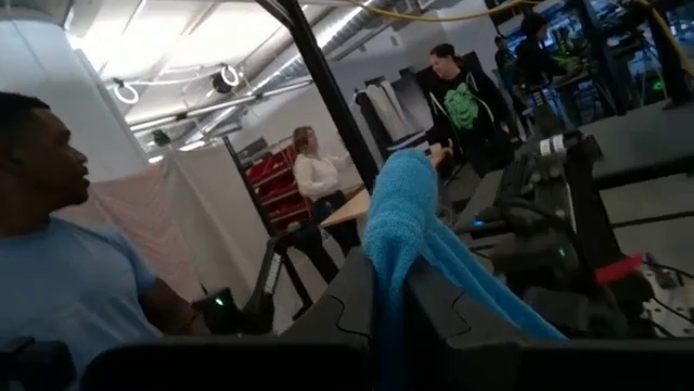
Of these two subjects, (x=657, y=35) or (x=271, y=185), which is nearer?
(x=657, y=35)

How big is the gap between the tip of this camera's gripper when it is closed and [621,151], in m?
1.25

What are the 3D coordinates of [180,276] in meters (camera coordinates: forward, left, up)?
(1.994, 0.954, -0.447)

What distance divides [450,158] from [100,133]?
8.818 ft

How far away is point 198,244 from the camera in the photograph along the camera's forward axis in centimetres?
222.6

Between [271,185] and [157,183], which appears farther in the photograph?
[271,185]

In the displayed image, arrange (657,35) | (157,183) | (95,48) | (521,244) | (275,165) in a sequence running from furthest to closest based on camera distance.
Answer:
(275,165) > (95,48) > (157,183) > (657,35) > (521,244)

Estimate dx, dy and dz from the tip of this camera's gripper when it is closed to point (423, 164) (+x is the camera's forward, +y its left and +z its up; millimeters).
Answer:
(5, -14, 29)

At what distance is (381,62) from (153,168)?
382.1 centimetres

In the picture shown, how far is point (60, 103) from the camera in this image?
226.0 centimetres

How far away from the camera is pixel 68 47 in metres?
2.49

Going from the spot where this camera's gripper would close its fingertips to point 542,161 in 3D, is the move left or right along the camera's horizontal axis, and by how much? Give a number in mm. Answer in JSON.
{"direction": "right", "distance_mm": 264}

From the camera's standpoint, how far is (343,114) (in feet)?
2.39

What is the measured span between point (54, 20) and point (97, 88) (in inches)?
23.38

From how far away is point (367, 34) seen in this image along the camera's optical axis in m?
5.09

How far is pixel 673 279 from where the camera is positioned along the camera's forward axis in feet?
2.26

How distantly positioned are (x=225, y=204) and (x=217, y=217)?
13.6cm

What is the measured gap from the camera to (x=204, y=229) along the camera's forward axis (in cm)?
223.9

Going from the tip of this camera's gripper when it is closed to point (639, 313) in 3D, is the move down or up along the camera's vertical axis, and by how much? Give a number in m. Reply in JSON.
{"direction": "down", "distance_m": 0.180}

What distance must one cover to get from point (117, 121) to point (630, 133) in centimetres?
300.8

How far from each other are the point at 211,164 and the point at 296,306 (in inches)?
49.96

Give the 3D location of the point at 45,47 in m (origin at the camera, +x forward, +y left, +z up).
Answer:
(2.336, 2.030, 1.005)

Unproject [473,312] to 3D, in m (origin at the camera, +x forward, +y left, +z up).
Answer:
(0.064, -0.023, -0.021)

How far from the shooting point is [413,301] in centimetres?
7.7

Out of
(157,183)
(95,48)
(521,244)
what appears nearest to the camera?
(521,244)

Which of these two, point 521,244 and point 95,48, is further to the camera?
point 95,48

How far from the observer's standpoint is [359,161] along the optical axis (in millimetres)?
752
